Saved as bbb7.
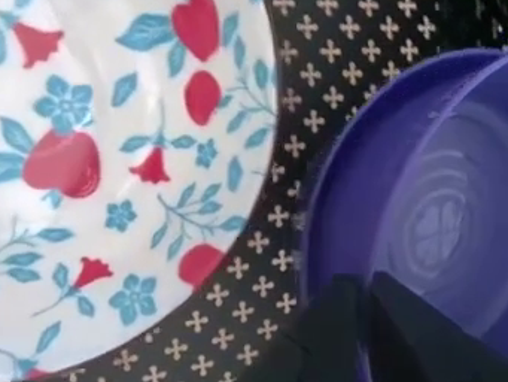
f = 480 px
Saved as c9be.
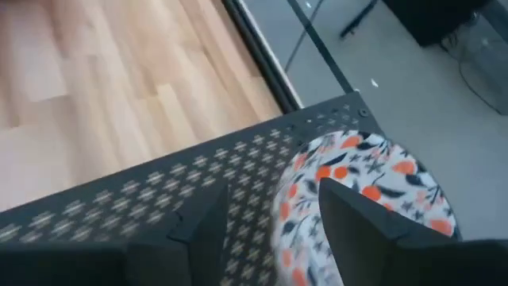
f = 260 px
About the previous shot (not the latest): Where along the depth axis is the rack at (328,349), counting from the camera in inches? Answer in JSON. {"answer_in": 2.6}
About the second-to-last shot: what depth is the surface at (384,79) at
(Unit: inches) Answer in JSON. {"answer_in": 6.9}
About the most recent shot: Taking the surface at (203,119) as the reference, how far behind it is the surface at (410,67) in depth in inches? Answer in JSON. {"answer_in": 61.1}
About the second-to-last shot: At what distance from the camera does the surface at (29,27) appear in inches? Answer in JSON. {"answer_in": 5.3}
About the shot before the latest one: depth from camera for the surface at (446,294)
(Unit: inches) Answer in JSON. {"answer_in": 5.9}
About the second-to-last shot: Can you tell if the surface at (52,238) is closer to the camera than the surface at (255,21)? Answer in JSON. {"answer": false}
